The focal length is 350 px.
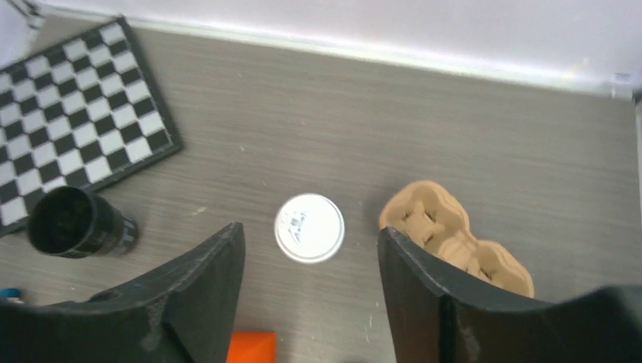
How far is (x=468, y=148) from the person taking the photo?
0.578 m

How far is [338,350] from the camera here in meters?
0.488

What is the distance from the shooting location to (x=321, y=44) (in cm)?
65.0

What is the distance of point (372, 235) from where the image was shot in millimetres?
538

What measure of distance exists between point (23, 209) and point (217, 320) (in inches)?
24.42

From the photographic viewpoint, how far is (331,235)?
43.6 centimetres

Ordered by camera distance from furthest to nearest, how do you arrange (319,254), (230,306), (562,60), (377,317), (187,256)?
(562,60)
(377,317)
(319,254)
(230,306)
(187,256)

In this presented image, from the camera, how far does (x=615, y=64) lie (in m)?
0.568

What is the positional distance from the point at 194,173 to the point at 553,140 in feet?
1.954

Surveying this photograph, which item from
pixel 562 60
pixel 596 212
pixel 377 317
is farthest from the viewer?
pixel 562 60

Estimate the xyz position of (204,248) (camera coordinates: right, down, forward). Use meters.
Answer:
(-0.038, 0.022, 0.114)

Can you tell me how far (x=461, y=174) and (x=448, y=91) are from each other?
0.505ft

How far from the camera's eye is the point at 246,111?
0.613 meters

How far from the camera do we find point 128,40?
64.6 centimetres

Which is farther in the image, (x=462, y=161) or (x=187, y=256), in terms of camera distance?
(x=462, y=161)

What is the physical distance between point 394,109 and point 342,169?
0.142 meters

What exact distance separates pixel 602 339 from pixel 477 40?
63.8cm

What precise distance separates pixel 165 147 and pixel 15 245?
0.930 ft

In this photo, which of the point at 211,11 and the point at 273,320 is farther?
the point at 211,11

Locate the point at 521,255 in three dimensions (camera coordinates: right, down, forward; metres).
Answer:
(0.299, 0.111, 0.520)

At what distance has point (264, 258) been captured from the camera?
532 mm

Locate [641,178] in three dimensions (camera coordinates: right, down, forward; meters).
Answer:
(0.507, -0.004, 0.554)

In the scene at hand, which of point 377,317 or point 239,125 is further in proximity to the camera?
point 239,125
